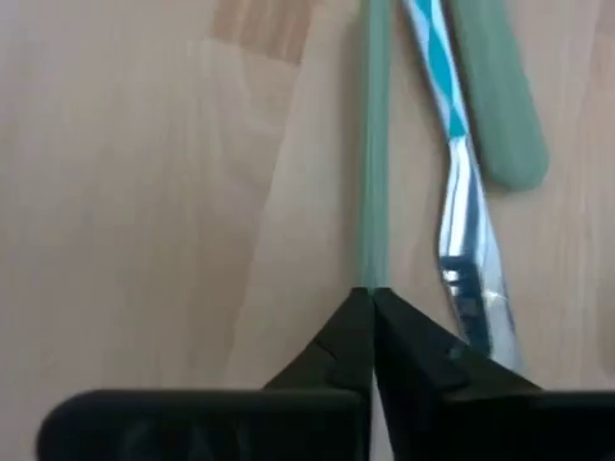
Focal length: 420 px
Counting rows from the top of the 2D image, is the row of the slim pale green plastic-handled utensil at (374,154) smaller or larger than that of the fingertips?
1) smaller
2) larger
1)

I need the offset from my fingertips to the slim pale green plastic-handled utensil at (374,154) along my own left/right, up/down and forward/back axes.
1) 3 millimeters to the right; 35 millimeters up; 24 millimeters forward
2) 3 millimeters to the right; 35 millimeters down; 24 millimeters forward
1)

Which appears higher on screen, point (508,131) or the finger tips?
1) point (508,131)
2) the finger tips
1)

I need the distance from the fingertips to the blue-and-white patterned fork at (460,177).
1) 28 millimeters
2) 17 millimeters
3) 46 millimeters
3)

